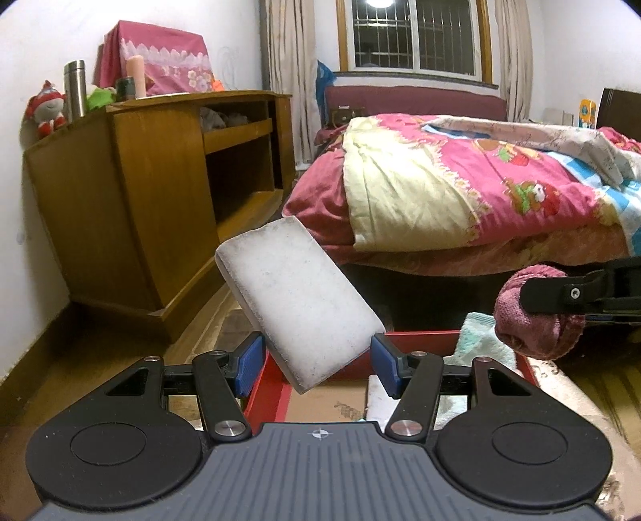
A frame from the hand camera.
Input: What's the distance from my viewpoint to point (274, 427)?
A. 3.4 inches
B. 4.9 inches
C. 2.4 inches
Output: C.
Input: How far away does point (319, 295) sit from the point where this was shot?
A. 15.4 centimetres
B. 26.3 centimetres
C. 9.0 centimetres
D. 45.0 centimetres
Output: A.
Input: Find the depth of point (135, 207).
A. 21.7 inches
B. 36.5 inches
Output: A.
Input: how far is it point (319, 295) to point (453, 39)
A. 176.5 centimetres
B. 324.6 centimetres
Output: B.
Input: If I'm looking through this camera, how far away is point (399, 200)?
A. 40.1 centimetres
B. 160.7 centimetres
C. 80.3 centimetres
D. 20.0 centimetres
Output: A.
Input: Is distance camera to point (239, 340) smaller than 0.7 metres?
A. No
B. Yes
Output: B.
